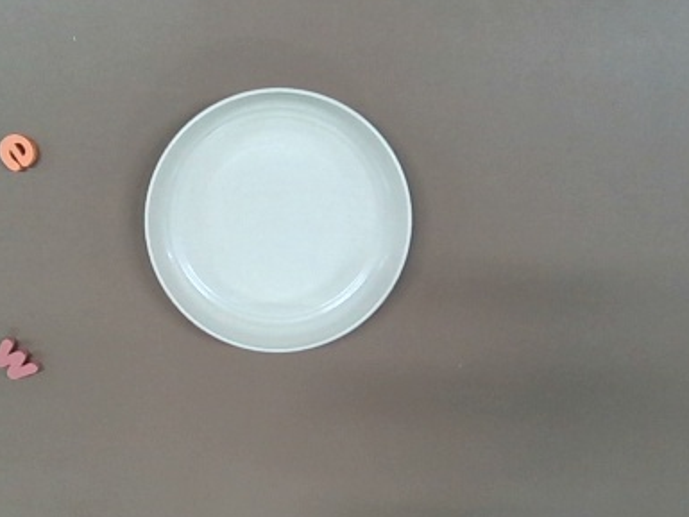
Judging by eye, point <528, 144> is 546 mm from the camera.
Point <2, 215> has a depth from the camera of 514 mm.
The distance between the lens and point <74, 197> is 517 mm.
From point <2, 215> to point <349, 489> it is 367 mm.
In the real scene, point <79, 331> and point <528, 144> are separated by 382 mm, point to point.
The scene depth at point <349, 489> is 599 mm.
The estimated depth of point <9, 20> from the camera is 484 mm.
